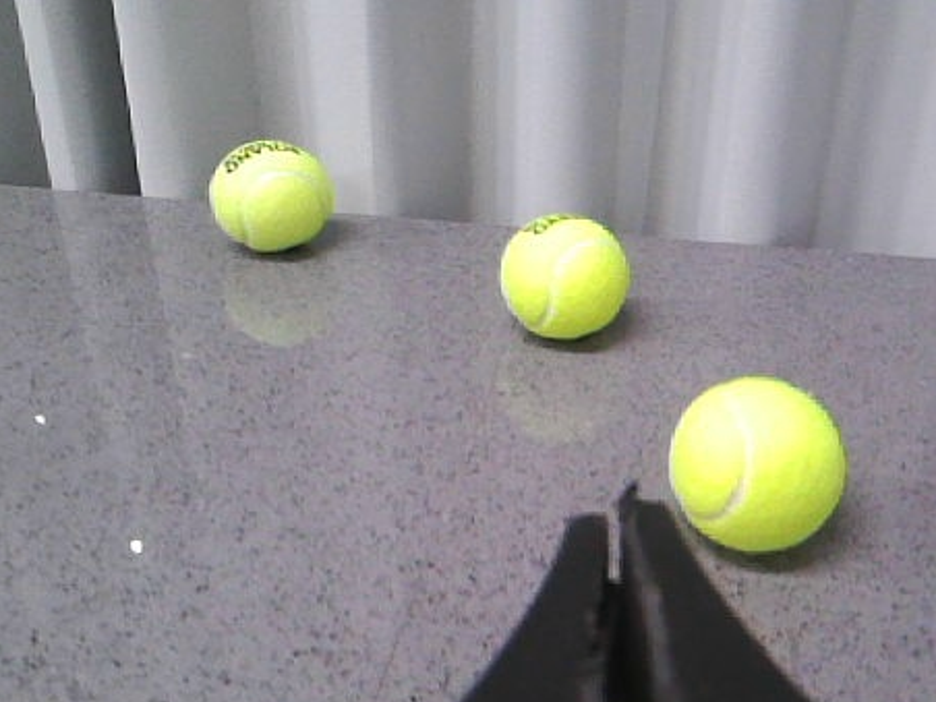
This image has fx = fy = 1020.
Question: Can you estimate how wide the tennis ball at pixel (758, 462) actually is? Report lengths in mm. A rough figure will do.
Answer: 66mm

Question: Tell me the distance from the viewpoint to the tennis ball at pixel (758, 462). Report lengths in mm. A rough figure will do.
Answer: 370mm

